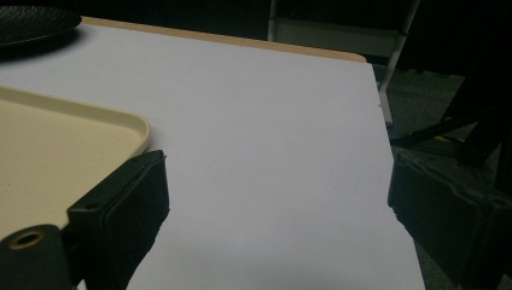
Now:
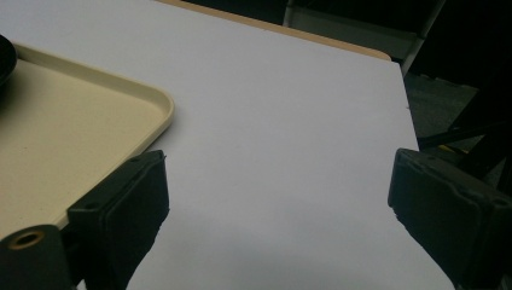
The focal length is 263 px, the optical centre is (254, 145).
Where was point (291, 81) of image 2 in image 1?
[266, 92]
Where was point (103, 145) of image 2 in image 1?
[83, 173]
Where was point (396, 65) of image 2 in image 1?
[370, 66]
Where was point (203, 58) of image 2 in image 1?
[180, 80]
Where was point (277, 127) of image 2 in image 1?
[252, 138]
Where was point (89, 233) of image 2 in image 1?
on the gripper
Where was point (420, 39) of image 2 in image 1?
[403, 35]
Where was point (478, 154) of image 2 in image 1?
[474, 141]
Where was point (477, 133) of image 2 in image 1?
[470, 121]
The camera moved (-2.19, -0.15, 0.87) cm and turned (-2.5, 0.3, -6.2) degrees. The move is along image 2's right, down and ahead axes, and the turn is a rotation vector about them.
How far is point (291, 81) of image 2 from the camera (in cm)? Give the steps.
Match in image 1: (266, 92)
Lens distortion: small
Without the rotation = (266, 92) rotated by (2.5, -0.3, 6.2) degrees = (271, 82)
Shift in x = 271 - 291 = -20 px
Pixels from centre = 271 - 254 = 17 px
Depth = (focal length * move right - pixels from centre * move ahead) / shift = (263 * (-2.19) - 17 * 0.87) / (-20) = (-575.97 - 14.79) / (-20) = -590.76 / (-20) = 29.5 cm
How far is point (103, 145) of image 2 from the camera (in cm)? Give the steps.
Match in image 1: (83, 173)
Lens distortion: small
Without the rotation = (83, 173) rotated by (2.5, -0.3, 6.2) degrees = (80, 143)
Shift in x = 80 - 103 = -23 px
Pixels from centre = 80 - 254 = -174 px
Depth = (focal length * move right - pixels from centre * move ahead) / shift = (263 * (-2.19) - (-174) * 0.87) / (-23) = (-575.97 - (-151.38)) / (-23) = -424.59 / (-23) = 18.5 cm
